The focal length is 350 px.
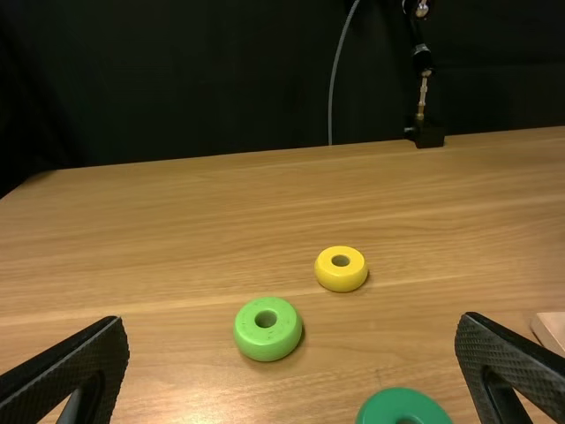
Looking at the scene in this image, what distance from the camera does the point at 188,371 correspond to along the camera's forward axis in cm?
25.1

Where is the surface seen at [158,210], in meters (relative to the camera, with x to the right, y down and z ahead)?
(-0.167, 0.001, 0.454)

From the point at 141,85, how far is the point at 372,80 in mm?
431

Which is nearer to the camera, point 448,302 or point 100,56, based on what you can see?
point 448,302

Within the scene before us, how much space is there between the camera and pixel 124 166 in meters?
0.59

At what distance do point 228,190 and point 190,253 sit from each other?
0.14 meters

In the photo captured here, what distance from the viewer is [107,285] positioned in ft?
1.10

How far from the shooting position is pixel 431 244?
1.176ft

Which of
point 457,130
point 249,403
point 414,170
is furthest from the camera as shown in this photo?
point 457,130

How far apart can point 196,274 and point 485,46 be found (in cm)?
67.3

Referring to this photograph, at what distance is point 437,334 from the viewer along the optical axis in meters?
0.26

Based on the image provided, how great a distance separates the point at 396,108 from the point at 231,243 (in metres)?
0.47

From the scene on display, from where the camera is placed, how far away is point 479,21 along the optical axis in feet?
2.06

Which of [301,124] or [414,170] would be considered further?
[301,124]

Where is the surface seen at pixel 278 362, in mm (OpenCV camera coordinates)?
(-5, 112, 252)

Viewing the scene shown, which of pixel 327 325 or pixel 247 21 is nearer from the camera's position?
pixel 327 325

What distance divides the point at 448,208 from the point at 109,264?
39.1 centimetres

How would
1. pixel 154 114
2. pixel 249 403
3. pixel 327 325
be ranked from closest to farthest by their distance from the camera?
pixel 249 403
pixel 327 325
pixel 154 114

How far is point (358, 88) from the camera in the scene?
661mm

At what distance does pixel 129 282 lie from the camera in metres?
0.34

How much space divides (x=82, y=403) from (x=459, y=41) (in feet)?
2.53

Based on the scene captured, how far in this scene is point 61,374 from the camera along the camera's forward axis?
62 mm

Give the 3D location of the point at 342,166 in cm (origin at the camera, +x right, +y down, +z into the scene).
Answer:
(8.7, -6.8, 53.5)
